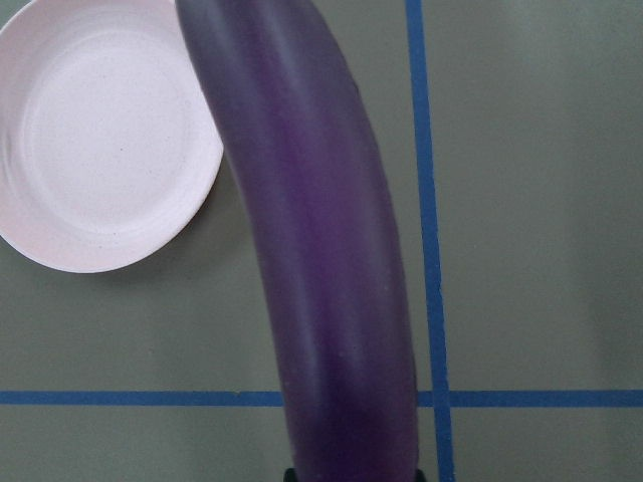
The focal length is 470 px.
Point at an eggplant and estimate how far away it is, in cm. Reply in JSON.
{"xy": [284, 100], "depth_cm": 10.4}
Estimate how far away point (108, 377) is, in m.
0.341
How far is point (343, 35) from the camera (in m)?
0.312
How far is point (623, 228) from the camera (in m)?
0.277
